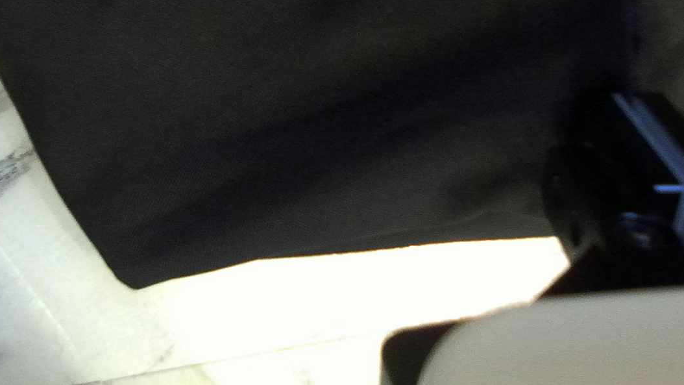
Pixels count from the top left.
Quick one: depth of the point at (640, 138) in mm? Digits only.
130
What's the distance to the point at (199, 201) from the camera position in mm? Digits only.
210
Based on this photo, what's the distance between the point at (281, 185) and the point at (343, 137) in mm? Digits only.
24
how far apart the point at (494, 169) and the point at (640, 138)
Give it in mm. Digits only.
54
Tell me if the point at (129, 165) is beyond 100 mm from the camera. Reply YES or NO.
YES.
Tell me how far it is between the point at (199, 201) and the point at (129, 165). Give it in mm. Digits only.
24
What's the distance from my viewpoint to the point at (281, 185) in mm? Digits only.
199
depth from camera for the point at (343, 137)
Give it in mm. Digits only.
190
